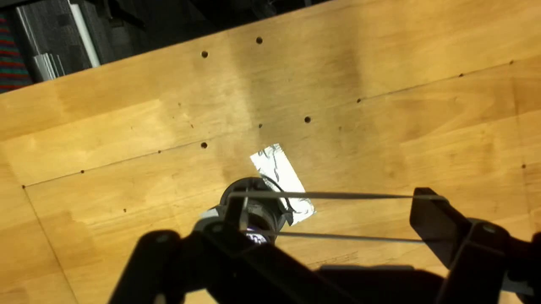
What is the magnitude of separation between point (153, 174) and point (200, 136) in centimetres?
9.8

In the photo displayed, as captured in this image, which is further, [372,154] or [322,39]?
[372,154]

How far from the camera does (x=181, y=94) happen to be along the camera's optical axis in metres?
0.45

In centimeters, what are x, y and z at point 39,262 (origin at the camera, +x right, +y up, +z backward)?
(-38.5, -18.0, -51.4)

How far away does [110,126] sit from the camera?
1.530ft

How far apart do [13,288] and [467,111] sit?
0.77 metres

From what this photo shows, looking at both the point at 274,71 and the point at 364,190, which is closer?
the point at 274,71

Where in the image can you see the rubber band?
(359, 196)

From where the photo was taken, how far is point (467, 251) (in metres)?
0.09

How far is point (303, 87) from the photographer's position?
443 mm

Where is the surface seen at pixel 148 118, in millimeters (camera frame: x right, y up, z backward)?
(-184, 54, -463)

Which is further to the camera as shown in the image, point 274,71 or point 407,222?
point 407,222

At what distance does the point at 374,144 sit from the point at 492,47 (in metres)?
0.20

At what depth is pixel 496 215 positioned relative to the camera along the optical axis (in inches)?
18.78

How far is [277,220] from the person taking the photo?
456 mm

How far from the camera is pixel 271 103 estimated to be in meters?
0.45

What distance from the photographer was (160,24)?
1.10 metres

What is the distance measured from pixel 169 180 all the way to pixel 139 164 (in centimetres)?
5.2
